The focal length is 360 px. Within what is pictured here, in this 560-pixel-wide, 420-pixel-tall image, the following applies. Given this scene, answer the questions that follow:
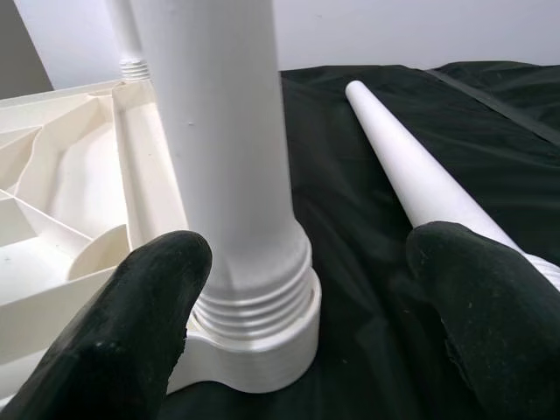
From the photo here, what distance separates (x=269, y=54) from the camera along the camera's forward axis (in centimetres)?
9.3

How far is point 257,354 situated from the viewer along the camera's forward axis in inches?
4.94

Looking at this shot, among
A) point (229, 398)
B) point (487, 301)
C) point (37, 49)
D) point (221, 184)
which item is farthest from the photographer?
point (37, 49)

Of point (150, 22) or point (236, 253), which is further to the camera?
point (236, 253)

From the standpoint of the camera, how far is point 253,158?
0.327 feet

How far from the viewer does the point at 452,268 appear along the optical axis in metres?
0.078

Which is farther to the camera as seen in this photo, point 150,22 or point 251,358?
point 251,358

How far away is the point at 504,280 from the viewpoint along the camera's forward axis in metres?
0.067

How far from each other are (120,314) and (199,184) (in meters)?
0.049

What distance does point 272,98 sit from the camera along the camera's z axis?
9.8 cm

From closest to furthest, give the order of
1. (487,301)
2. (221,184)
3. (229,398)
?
(487,301) < (221,184) < (229,398)

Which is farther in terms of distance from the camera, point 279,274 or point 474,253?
point 279,274

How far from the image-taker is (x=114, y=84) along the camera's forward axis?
0.485 metres

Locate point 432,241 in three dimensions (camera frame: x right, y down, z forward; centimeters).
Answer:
(3.8, 0.9, 8.8)

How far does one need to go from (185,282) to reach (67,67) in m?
0.540

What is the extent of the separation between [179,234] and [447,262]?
0.215 ft

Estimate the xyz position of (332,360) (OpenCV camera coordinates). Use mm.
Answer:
(23, 67, 153)

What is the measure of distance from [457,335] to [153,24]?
3.87 inches

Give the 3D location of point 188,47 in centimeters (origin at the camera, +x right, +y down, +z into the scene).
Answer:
(-2.2, -3.8, 8.3)

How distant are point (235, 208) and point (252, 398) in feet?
0.278

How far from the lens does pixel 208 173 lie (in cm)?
10.0

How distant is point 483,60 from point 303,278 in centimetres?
48.1

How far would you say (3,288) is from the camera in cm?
20.2
